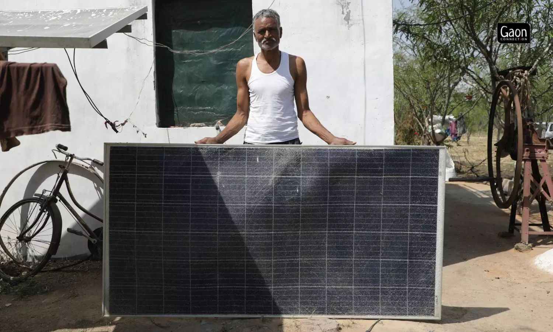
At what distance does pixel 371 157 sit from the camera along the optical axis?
3.27 metres

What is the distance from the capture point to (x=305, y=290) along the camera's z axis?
3.37 metres

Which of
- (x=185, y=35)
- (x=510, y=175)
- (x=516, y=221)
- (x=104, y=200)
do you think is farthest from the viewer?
(x=510, y=175)

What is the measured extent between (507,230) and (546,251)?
140cm

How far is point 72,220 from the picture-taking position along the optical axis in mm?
5406

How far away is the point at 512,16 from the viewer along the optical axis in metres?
9.18

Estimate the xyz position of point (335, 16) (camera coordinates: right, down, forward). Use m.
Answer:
(0.59, -1.49, 4.95)

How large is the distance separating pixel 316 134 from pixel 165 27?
2462 millimetres

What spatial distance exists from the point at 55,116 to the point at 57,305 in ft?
5.56

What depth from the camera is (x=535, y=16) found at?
842cm

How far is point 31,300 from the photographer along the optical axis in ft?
14.6

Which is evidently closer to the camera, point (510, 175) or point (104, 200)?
point (104, 200)

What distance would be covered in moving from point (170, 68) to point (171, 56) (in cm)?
12

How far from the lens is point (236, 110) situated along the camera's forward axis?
5281mm

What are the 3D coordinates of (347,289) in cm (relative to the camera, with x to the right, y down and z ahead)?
(48, 83, 336)

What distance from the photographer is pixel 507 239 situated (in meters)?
6.25

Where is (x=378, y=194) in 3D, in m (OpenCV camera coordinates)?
(0.67, 0.19, 3.29)

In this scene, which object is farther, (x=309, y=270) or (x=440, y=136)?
(x=440, y=136)

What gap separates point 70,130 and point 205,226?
1.24 meters

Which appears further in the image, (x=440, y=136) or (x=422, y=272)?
(x=440, y=136)

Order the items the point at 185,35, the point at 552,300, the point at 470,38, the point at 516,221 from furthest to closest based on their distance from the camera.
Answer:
the point at 470,38
the point at 516,221
the point at 185,35
the point at 552,300

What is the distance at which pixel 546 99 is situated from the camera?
11219 mm

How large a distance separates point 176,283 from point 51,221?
2734mm
